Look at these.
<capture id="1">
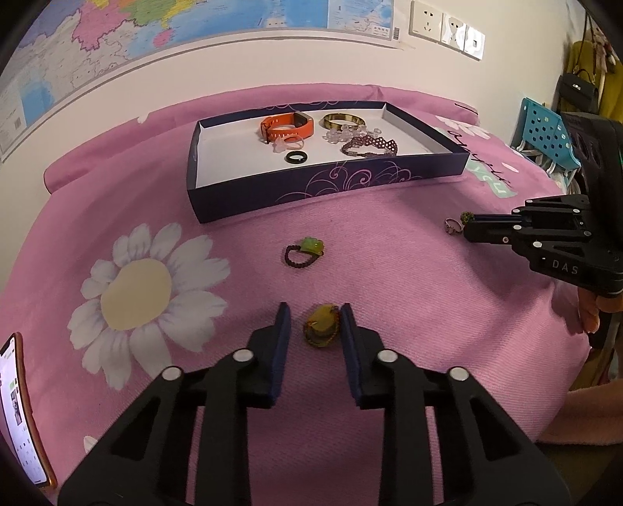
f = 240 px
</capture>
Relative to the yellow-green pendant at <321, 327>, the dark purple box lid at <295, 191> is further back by seventy millimetres.
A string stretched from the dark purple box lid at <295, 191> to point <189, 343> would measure one hundred thirty-three millimetres.
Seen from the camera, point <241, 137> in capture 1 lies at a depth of two hundred seventy-two millimetres.
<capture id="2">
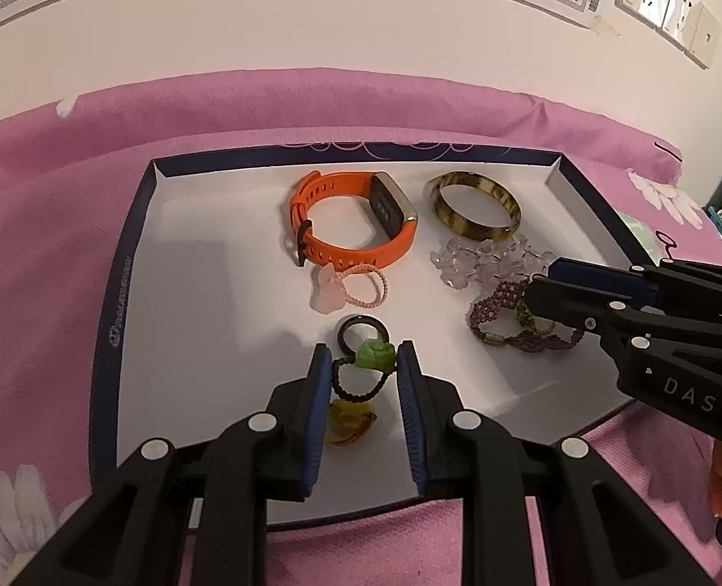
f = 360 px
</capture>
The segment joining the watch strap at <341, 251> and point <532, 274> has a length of one hundred nine millimetres.
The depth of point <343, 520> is ninety-two millimetres.
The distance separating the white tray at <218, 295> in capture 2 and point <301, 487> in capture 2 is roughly one hundred eleven millimetres.
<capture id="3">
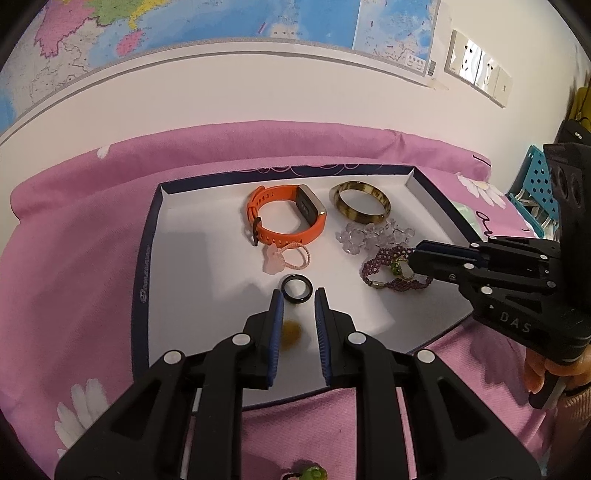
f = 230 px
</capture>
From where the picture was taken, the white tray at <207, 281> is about one hundred fifty-two millimetres away.
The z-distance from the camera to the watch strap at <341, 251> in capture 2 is one hundred sixty-four millimetres.
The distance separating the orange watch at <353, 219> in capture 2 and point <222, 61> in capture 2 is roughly one hundred seventy-four millimetres.
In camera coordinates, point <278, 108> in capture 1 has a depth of two hundred eighty-eight millimetres.
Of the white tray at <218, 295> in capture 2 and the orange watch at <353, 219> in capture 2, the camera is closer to the white tray.
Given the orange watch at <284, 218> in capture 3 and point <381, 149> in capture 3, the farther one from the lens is point <381, 149> in capture 3.
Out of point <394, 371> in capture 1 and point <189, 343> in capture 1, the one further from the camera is point <189, 343> in capture 1.
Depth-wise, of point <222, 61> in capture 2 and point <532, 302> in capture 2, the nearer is point <532, 302> in capture 2.
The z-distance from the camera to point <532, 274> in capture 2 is one hundred eighty-eight millimetres.
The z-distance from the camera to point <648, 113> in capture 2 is three hundred twenty millimetres.
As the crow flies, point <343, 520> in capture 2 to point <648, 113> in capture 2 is five hundred forty-four millimetres.
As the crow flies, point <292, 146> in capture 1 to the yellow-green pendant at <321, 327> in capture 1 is two hundred thirteen millimetres.
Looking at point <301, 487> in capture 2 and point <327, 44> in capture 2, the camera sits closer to point <301, 487> in capture 2.
